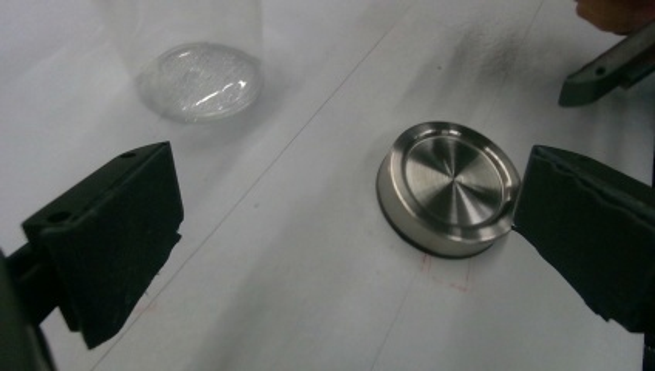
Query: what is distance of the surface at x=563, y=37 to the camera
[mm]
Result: About 282mm from the camera.
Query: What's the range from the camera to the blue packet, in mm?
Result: I can't find the blue packet in this picture.
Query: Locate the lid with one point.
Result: x=450, y=186
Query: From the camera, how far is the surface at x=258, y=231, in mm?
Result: Its depth is about 162mm.
